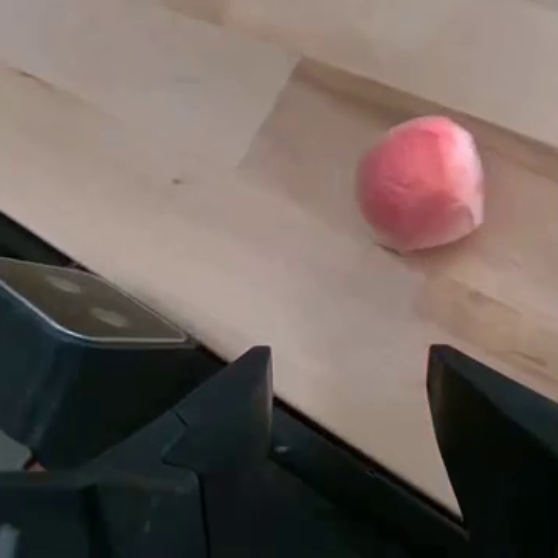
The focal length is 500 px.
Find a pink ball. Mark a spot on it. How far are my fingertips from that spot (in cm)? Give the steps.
Where the fingertips would meet: pixel (357, 366), depth ≈ 10.9 cm
Pink ball: pixel (422, 183), depth ≈ 11.4 cm
Ahead = object depth − fingertip depth = 11.4 − 10.9 = 0.5 cm
Right of the fingertips ≈ 1.5 cm
Down from the fingertips ≈ -4.0 cm
Distance = √(ahead² + right² + down²) = √(0.5² + 1.5² + (-4.0)²) = 4.3 cm
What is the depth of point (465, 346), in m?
0.129
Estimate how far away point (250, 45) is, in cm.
16.7
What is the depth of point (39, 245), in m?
0.179
